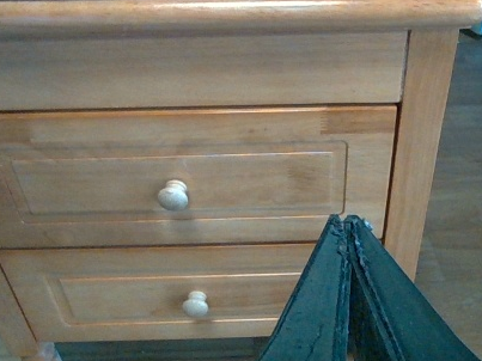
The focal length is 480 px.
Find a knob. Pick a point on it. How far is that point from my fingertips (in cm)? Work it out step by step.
Where the fingertips would meet: at (331, 227), depth ≈ 10.0 cm
Knob: at (175, 197), depth ≈ 39.8 cm
Forward = object depth - fingertip depth = 39.8 - 10.0 = 29.8 cm
Right of the fingertips ≈ -10.7 cm
Down from the fingertips ≈ 4.2 cm
Straight-line distance = √(forward² + right² + down²) = √(29.8² + (-10.7)² + 4.2²) = 31.9 cm
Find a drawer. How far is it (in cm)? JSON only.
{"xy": [49, 179], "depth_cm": 40.9}
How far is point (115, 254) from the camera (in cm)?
45.8
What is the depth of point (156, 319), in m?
0.514
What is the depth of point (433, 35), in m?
0.353
